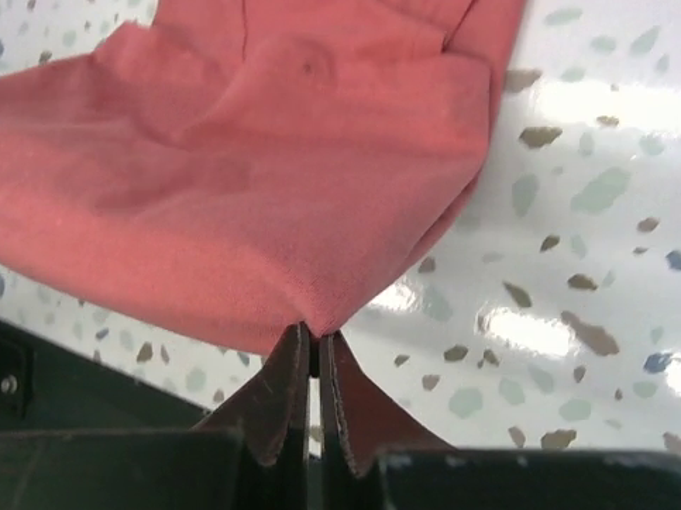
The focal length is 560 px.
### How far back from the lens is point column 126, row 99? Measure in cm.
33.4 cm

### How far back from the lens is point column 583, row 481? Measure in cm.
3.2 cm

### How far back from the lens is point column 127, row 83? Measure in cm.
34.6 cm

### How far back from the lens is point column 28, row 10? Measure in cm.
43.2 cm

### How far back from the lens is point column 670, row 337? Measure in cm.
26.4 cm

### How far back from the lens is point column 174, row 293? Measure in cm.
17.2 cm

